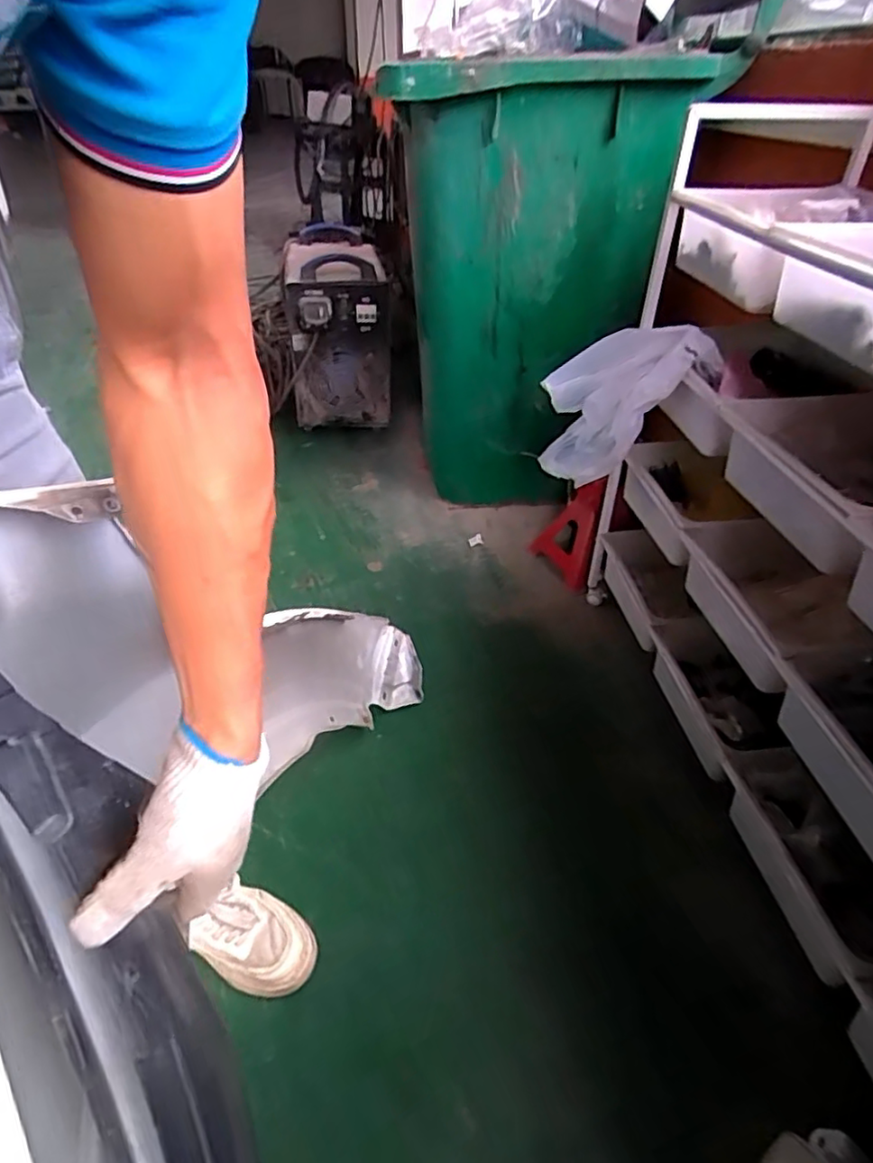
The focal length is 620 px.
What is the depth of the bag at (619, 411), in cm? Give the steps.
Endpoints: (540, 467), (700, 329)
True span ≈ 33.6 cm
Span in pixels = √((700 - 540)² + (467 - 329)²) = 211 px
Depth = focal length × true span / span in pixels = 620 × 33.6 / 211 = 98.7 cm
